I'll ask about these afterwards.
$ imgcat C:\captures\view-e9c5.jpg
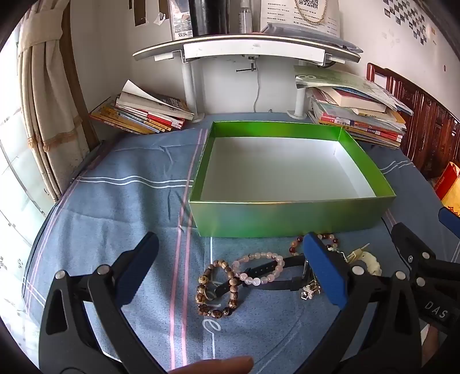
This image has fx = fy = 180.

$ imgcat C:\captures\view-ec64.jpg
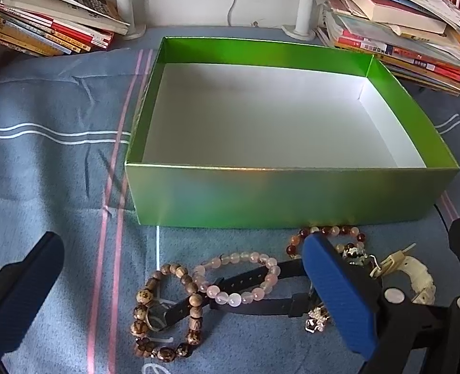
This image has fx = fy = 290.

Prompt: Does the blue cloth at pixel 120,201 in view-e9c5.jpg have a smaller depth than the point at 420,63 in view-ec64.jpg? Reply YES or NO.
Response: YES

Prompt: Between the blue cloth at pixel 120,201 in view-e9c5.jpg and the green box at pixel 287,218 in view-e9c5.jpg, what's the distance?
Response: Around 28.4 centimetres

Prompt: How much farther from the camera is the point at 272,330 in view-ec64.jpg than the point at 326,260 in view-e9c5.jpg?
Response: 11.5 centimetres

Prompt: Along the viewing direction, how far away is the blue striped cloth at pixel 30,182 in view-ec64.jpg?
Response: Around 23.6 centimetres

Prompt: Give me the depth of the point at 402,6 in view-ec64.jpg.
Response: Around 31.8 centimetres

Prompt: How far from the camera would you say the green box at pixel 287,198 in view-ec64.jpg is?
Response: Around 20.6 centimetres

